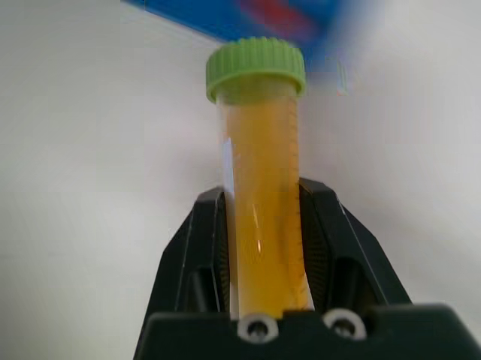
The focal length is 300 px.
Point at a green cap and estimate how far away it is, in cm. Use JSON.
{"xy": [254, 55], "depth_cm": 8.2}
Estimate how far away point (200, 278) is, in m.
0.063
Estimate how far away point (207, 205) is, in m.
0.083
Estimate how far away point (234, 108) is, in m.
0.087
